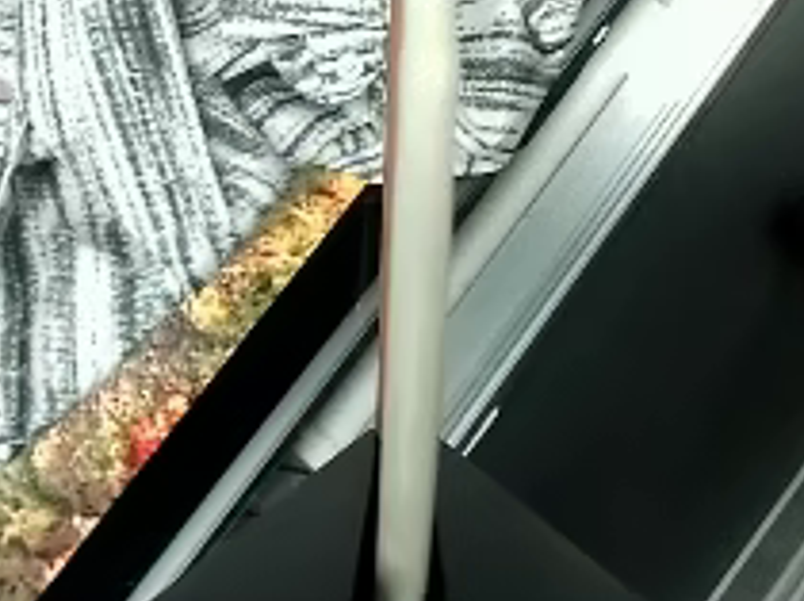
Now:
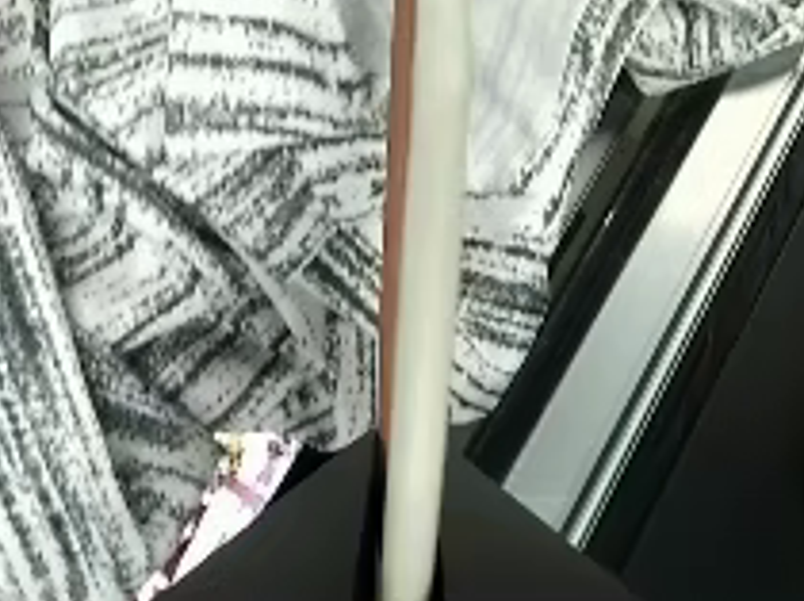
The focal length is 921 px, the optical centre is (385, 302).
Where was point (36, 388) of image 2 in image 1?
[159, 91]
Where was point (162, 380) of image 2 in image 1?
[250, 112]
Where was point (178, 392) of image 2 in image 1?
[260, 123]
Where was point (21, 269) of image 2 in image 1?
[152, 11]
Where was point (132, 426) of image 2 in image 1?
[225, 136]
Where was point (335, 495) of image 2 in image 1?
on the gripper
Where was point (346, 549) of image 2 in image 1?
on the gripper
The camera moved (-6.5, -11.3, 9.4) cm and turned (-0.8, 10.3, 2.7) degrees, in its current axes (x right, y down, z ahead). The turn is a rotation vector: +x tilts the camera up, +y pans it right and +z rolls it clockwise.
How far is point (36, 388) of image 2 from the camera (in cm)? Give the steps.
Same point in image 1: (159, 91)
Lens distortion: small
Without the rotation = (159, 91) rotated by (0.8, -10.3, -2.7) degrees = (-39, 79)
Disparity in y = 79 − 388 = -309 px
Pixels from centre = 79 − 302 = -223 px
Depth = (focal length × move down − pixels from centre × move ahead) ÷ disparity = (921 × (-11.3) − (-223) × 9.4) ÷ (-309) = (-10407.3 − (-2096.2)) ÷ (-309) = -8311.1 ÷ (-309) = 26.9 cm
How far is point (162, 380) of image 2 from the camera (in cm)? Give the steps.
Same point in image 1: (250, 112)
Lens distortion: small
Without the rotation = (250, 112) rotated by (0.8, -10.3, -2.7) degrees = (64, 101)
Disparity in y = 101 − 380 = -279 px
Pixels from centre = 101 − 302 = -201 px
Depth = (focal length × move down − pixels from centre × move ahead) ÷ disparity = (921 × (-11.3) − (-201) × 9.4) ÷ (-279) = (-10407.3 − (-1889.4)) ÷ (-279) = -8517.9 ÷ (-279) = 30.5 cm
